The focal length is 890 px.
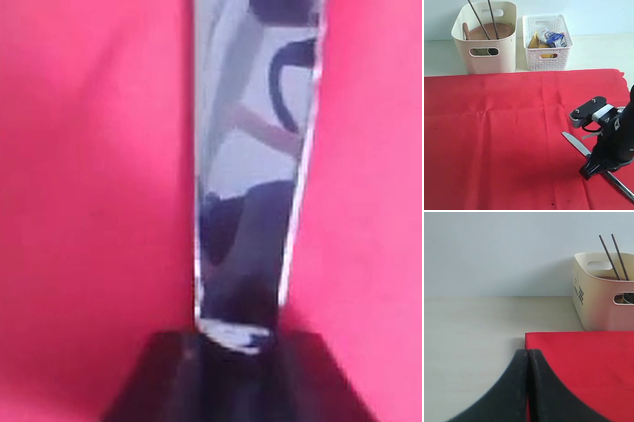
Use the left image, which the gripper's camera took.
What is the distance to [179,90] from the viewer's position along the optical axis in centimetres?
11.0

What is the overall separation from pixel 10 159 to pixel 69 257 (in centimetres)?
1.5

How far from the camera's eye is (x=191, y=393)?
0.330ft

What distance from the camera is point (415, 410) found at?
12.2 centimetres

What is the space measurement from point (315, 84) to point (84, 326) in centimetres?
4.5

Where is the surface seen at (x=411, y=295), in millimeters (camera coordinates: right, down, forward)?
(26, 11, 117)

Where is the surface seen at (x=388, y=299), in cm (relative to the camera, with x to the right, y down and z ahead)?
(2.3, 1.1, 11.8)

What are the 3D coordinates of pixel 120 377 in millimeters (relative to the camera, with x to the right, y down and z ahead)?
(-12, 22, 124)

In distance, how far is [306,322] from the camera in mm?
119

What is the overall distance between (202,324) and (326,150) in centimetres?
2.7

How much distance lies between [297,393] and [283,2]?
4.5 cm

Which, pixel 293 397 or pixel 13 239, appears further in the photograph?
pixel 13 239

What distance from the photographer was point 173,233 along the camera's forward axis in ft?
0.380

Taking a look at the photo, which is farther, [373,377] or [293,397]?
[373,377]

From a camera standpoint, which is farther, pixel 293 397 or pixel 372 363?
pixel 372 363

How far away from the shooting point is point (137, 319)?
0.396 ft

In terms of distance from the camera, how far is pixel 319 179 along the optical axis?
113 mm

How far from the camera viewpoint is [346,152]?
11.2 centimetres

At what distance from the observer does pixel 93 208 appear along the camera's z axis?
0.383 ft

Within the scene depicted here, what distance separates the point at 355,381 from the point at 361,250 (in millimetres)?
18

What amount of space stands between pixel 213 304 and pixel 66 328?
21 millimetres
